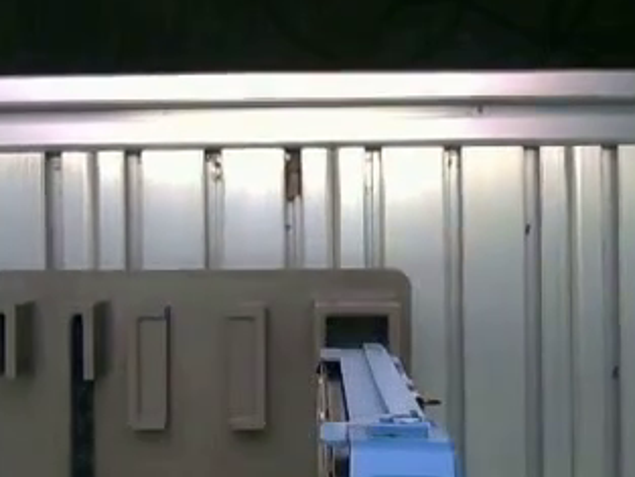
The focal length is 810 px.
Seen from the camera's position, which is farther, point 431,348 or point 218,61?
point 218,61

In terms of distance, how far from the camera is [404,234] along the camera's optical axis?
0.40 metres

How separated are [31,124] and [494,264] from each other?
0.24m

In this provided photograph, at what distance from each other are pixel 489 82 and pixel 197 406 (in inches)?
8.48

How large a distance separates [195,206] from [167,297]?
0.05 metres

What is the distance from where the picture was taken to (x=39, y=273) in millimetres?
396

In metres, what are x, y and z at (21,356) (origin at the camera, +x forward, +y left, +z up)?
(0.391, 0.143, -0.057)

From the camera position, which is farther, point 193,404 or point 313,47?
point 313,47

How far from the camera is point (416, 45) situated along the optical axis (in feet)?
4.02

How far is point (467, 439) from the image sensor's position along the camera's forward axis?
1.320 ft

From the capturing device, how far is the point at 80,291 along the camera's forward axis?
39.5cm

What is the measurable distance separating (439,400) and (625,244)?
0.402ft

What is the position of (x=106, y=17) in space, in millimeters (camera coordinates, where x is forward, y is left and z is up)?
(1230, 321, 337)

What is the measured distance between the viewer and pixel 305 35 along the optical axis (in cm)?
122.5

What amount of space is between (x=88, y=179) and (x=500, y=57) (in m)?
0.94

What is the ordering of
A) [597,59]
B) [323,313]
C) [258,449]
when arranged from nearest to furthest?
[323,313], [258,449], [597,59]

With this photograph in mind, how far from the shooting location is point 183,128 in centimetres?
40.2

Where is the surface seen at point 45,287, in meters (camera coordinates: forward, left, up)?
(0.395, 0.132, -0.024)

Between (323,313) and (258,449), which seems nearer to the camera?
(323,313)

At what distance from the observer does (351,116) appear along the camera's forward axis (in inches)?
15.85

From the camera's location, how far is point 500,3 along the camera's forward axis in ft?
4.01

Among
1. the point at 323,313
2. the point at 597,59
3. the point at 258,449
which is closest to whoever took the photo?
the point at 323,313

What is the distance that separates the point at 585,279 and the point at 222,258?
0.600 feet
